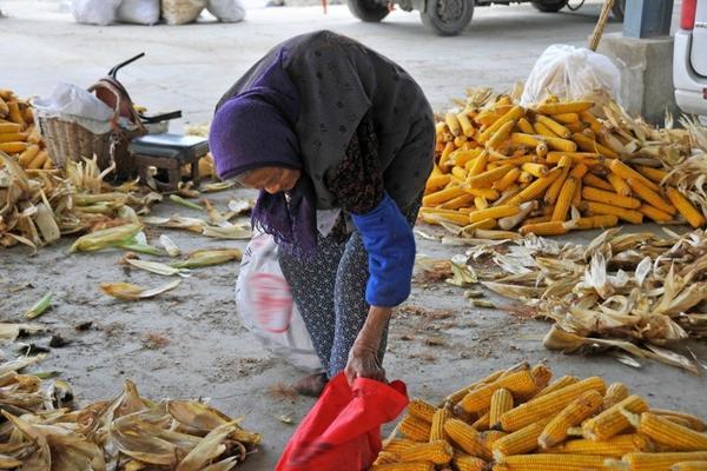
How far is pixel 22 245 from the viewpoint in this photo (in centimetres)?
552

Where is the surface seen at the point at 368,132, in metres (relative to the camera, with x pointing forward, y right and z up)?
(2.60, 0.04, 0.28)

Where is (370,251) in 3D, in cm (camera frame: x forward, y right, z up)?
(264, 5, -4)

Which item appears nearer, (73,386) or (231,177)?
(231,177)

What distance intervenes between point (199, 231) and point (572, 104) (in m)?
2.43

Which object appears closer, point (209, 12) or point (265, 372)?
point (265, 372)

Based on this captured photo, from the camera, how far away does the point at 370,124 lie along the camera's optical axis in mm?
2611

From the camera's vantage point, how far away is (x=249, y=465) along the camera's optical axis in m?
3.14

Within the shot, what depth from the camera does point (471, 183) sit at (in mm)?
5898

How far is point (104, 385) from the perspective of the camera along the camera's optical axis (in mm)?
3768

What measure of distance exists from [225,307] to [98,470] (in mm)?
1782

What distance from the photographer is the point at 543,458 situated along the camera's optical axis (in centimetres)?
265

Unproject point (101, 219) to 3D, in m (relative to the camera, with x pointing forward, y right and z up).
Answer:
(5.82, -1.51, 0.10)

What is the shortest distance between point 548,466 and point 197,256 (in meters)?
2.99

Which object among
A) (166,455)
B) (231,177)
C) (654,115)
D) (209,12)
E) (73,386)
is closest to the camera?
(231,177)

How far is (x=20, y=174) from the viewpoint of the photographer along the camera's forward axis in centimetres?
569

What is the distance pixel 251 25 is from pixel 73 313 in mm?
12585

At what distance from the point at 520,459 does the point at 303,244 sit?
33.6 inches

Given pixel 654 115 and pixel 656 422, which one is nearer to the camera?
pixel 656 422

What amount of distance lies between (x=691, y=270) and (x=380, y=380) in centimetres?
228

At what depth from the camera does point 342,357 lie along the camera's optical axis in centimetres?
312

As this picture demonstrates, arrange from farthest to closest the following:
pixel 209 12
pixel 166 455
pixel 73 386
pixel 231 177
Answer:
pixel 209 12 → pixel 73 386 → pixel 166 455 → pixel 231 177

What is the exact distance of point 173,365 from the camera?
3967mm
